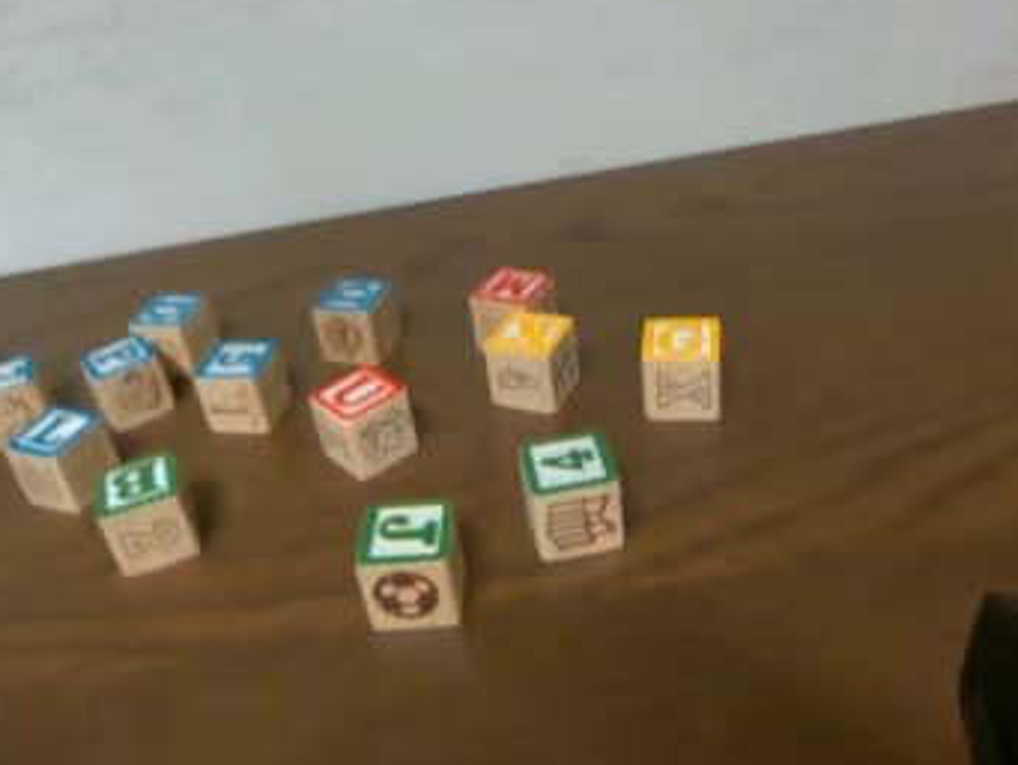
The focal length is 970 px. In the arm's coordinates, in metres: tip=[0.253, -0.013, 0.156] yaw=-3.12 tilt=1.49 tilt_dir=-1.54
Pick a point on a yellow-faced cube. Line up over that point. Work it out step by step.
Yellow-faced cube: pixel (532, 360)
Spot straight below the gripper: below the picture
Gap right in the picture ~ 0.010 m
Gap up in the picture ~ 0.277 m
Picture right, in the arm's axes = (cos(yaw), sin(yaw)) = (cos(-3.12), sin(-3.12)) = (-1.000, -0.022)
Picture up, in the arm's axes = (-sin(yaw), cos(yaw)) = (0.022, -1.000)
Move = gap right * picture right + gap up * picture up = 0.010 * (-1.000, -0.022) + 0.277 * (0.022, -1.000) = (-0.004, -0.277) m
Goal = tip + move = (0.253, -0.013) + (-0.004, -0.277) = (0.249, -0.290) m
Distance to move = sqrt((-0.004)**2 + (-0.277)**2) = 0.277 m
Lined up to begin with (within 0.02 m)? 0.277 >= 0.02, so no
